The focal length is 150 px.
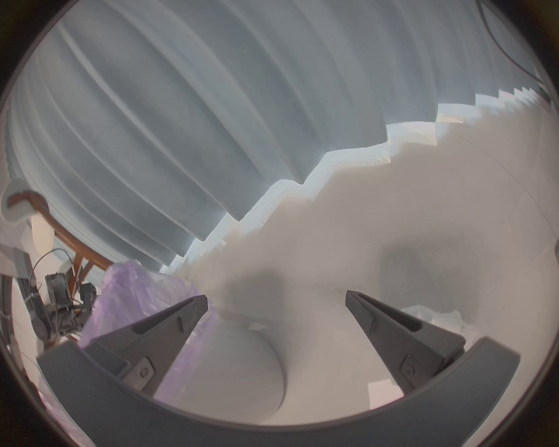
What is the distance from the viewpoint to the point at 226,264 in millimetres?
421

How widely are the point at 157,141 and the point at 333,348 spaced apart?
0.521 meters

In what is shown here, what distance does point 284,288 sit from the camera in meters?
0.271

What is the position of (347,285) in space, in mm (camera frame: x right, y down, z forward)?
(106, 97, 213)

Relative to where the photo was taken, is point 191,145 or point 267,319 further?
point 191,145

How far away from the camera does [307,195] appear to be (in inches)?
14.69

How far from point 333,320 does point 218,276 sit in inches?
13.32

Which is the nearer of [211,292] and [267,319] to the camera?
[267,319]

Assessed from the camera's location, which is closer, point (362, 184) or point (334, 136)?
point (362, 184)

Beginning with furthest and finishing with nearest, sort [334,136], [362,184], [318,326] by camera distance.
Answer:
[334,136]
[362,184]
[318,326]

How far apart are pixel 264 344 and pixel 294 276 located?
13.3 cm

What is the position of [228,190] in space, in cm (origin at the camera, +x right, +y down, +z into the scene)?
(-13.7, -9.0, 39.4)

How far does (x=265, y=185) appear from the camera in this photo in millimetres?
440

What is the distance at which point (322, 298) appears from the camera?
223 millimetres

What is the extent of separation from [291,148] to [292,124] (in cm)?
5.5

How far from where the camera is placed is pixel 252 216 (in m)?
0.474

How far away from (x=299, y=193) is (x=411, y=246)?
0.284m

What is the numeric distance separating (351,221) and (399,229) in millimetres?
87

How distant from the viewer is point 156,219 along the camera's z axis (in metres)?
0.473

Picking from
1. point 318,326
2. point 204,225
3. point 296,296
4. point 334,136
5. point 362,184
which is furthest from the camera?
point 204,225

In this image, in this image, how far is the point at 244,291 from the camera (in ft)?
1.049

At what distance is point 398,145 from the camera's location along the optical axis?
0.911ft

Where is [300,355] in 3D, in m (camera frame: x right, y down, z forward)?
(0.034, 0.201, 0.184)
